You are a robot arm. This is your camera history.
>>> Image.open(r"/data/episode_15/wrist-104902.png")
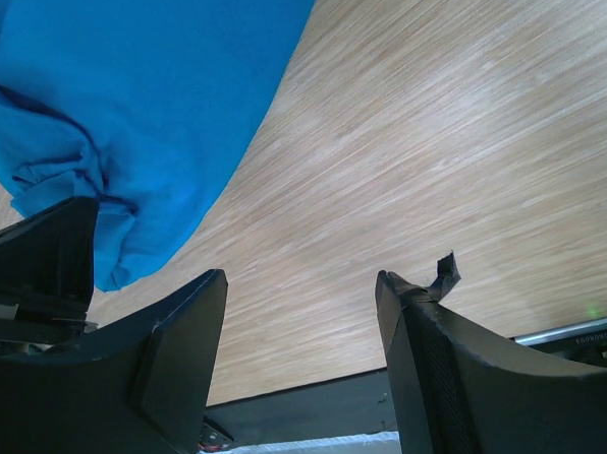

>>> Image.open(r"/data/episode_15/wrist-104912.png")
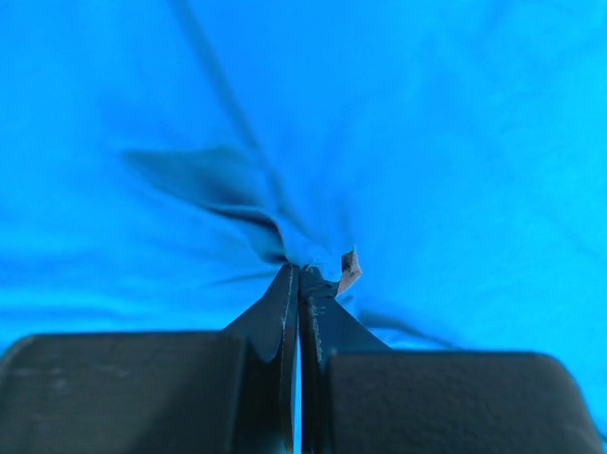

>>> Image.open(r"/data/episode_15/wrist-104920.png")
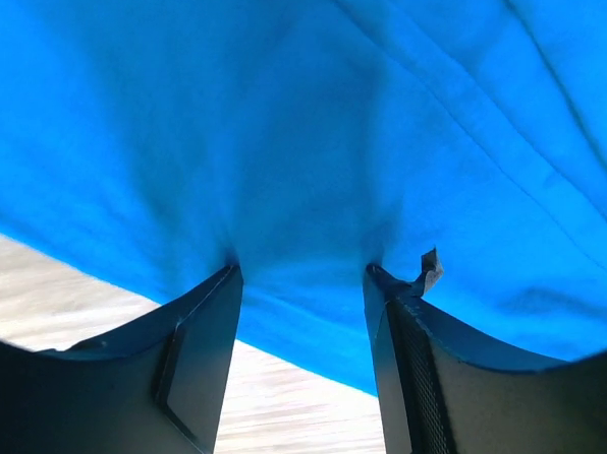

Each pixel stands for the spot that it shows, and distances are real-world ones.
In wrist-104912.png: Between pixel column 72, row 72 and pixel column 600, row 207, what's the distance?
23.6 cm

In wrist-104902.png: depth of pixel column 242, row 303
37.8 cm

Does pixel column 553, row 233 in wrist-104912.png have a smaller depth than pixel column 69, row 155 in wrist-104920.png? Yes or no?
no

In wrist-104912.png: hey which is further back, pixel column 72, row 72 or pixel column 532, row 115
pixel column 532, row 115

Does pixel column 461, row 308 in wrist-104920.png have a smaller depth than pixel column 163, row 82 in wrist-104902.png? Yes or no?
yes

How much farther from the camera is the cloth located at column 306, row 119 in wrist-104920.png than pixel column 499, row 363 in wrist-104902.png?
4.9 cm

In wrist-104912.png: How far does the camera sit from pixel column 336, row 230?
17.7 cm

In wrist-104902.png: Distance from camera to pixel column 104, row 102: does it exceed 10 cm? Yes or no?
yes

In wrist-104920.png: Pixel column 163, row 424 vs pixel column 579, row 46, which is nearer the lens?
pixel column 163, row 424

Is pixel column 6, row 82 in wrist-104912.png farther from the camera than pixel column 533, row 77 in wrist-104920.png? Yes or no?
yes

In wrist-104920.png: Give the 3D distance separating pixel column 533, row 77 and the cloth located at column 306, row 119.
6.2 cm

